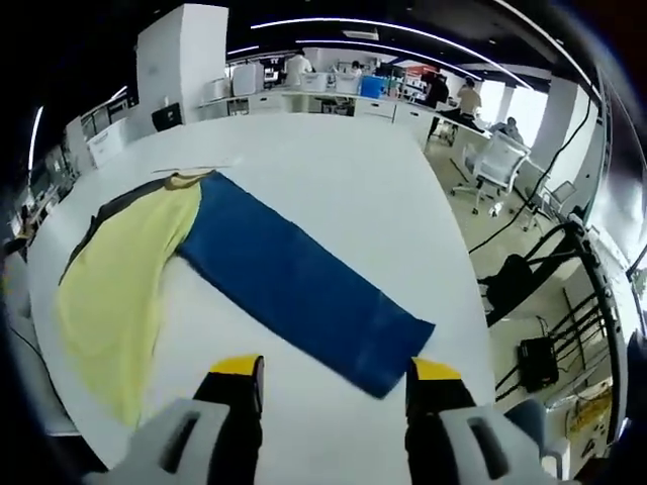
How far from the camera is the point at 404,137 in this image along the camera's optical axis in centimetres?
62.6

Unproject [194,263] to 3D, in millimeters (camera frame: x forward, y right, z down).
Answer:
(216, -164, 4)

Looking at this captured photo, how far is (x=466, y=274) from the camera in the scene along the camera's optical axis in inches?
9.46

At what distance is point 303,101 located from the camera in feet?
7.468

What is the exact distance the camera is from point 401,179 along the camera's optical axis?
1.289 feet

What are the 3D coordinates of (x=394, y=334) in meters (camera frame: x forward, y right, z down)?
(0.182, 0.058, 0.070)

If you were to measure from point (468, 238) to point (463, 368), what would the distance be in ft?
5.603

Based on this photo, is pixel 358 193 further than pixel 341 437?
Yes

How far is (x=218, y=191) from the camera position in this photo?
1.036ft

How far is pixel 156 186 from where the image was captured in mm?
336

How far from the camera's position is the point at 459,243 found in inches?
11.05

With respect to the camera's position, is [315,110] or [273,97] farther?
[315,110]

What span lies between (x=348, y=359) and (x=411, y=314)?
0.264 ft

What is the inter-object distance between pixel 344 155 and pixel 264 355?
0.441m

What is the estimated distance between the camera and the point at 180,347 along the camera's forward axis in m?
0.154

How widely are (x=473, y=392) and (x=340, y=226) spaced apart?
25.4 centimetres

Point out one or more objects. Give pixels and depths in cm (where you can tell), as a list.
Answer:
- white pillar [183,57]
- blue sleeve [298,293]: 20.5 cm

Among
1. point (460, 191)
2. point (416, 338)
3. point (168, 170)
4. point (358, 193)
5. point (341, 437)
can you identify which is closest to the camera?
point (341, 437)
